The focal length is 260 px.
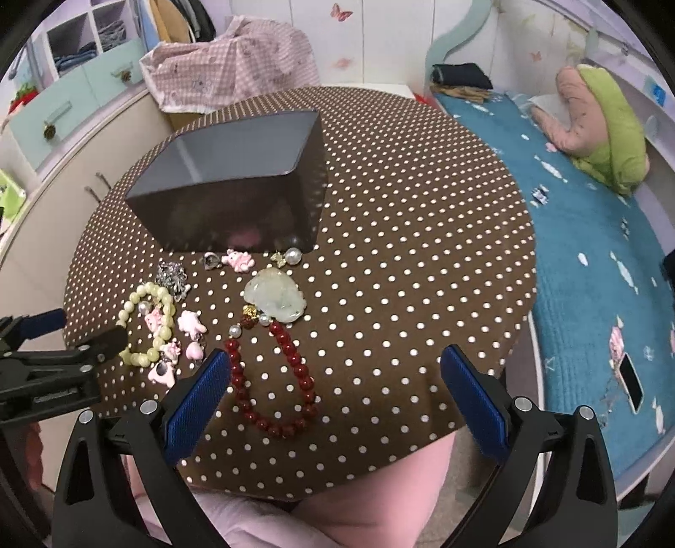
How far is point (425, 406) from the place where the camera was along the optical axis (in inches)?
4.86

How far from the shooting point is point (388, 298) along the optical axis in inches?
6.32

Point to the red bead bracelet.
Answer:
[270,380]

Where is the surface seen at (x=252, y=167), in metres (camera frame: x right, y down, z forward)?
(-0.046, -0.065, 0.135)

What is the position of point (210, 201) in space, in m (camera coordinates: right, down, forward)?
(-0.077, -0.050, 0.148)

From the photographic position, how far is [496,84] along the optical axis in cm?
106.1

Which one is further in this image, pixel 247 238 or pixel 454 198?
pixel 454 198

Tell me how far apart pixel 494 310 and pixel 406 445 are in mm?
101

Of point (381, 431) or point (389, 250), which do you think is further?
point (389, 250)

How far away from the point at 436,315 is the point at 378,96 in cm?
38.0

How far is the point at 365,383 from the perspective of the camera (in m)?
0.135

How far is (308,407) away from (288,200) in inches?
4.57

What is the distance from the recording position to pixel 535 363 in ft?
1.299

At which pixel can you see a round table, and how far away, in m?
(422, 236), 0.184 m

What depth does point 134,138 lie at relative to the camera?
0.697 meters

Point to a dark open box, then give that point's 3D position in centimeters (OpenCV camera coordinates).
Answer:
[236, 186], at (-5.5, -5.4, 13.6)

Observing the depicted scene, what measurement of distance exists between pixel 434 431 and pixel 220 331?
5.63 inches

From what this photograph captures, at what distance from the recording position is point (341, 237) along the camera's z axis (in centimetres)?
18.9

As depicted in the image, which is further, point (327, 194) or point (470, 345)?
point (327, 194)

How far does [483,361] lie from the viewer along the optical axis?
13.1 centimetres
